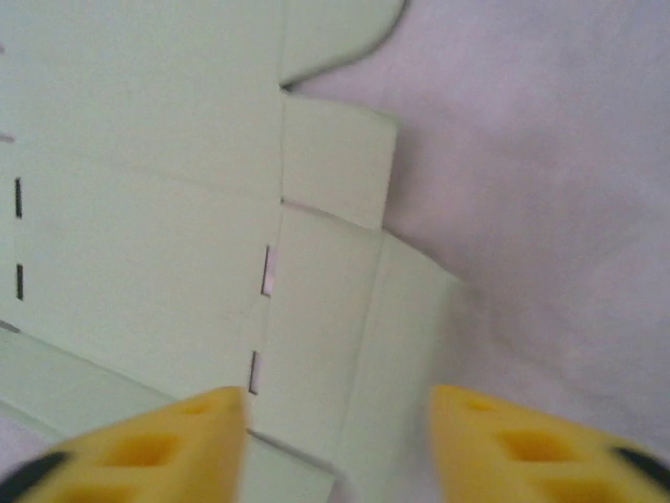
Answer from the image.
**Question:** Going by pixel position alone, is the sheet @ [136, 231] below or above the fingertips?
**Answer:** above

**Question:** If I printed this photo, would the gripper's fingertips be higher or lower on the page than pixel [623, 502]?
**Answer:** higher

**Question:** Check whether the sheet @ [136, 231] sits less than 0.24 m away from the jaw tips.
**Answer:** yes

